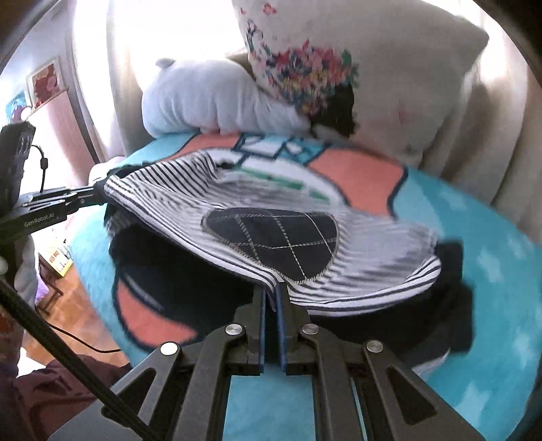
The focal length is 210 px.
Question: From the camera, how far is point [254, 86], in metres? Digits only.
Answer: 0.32

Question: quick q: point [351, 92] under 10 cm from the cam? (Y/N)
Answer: N

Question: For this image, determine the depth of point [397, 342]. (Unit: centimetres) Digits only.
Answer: 11

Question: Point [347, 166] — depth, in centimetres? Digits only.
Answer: 27

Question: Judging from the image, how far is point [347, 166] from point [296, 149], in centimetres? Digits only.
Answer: 9

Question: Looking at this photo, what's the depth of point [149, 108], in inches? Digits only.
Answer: 15

